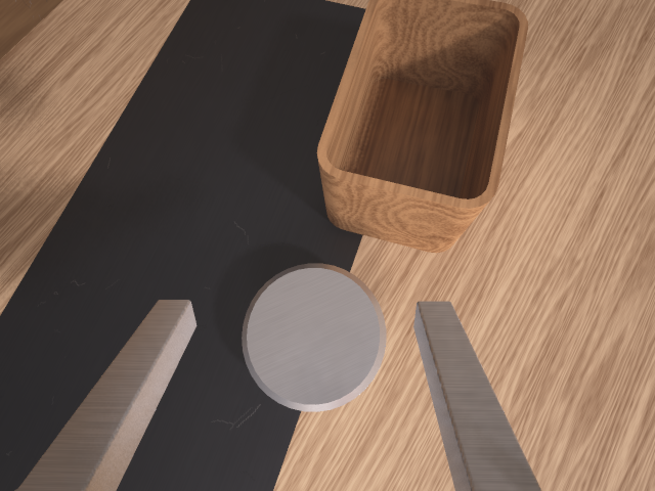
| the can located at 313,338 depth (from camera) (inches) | 8.4 |
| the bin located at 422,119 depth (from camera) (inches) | 11.5 |
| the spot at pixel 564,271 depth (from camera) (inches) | 9.9 |
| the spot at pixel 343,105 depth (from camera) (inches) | 8.5 |
